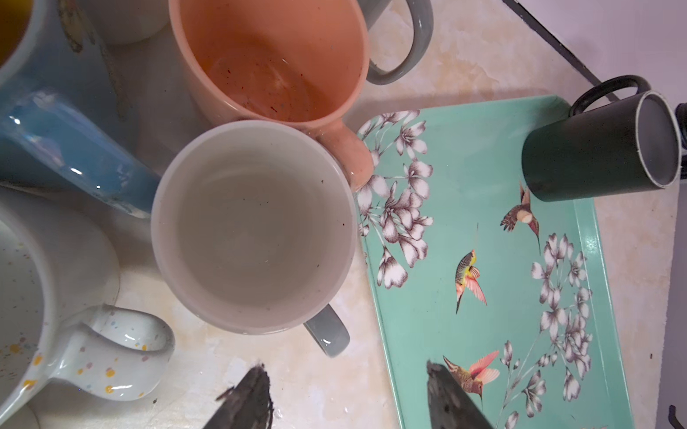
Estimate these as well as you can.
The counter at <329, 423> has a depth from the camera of 22.7 cm.
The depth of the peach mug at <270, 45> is 19.6 cm.
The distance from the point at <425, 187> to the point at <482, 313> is 13.0 cm.
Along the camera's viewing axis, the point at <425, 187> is 27.0 cm out.
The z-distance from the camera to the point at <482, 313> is 28.7 cm.
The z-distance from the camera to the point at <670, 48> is 37.5 cm.
